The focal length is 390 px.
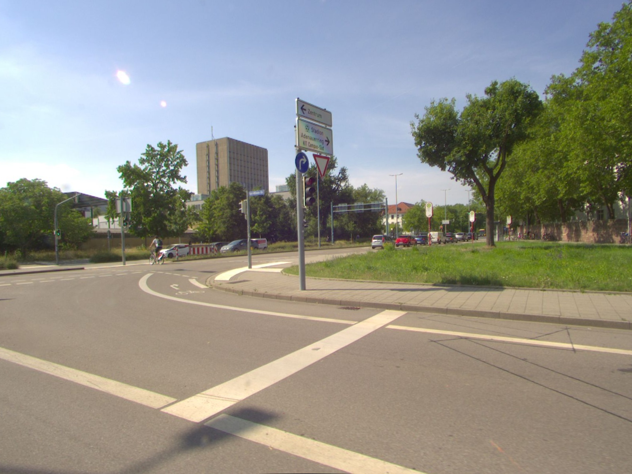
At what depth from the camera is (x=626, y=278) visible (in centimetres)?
1038

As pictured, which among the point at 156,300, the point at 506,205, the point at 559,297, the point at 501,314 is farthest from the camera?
the point at 506,205

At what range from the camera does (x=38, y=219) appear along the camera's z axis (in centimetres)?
4433

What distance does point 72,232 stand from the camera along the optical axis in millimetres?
44276

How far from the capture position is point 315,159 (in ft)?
37.5

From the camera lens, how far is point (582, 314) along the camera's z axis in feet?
24.5

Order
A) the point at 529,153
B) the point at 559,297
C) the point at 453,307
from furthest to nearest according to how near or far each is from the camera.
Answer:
the point at 529,153 > the point at 559,297 > the point at 453,307

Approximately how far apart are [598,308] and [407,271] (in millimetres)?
6043

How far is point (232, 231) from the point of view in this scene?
220ft

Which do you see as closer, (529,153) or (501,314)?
(501,314)

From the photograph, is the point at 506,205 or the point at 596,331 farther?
the point at 506,205

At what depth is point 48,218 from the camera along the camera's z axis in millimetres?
36933

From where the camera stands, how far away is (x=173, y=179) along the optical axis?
53.8m

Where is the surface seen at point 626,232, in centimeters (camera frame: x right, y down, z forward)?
(2870, -43, 3676)

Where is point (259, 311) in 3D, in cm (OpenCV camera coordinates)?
(-129, 163, 879)

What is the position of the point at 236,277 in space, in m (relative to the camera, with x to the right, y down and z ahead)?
(-3.14, 1.54, 15.17)

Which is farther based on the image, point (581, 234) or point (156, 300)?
point (581, 234)

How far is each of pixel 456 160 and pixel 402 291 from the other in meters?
16.6

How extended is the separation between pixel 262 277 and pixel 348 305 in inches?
241

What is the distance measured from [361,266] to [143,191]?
135 feet

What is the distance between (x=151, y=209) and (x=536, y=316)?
50537 millimetres

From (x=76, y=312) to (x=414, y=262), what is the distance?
12091mm

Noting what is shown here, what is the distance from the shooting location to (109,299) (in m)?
10.6
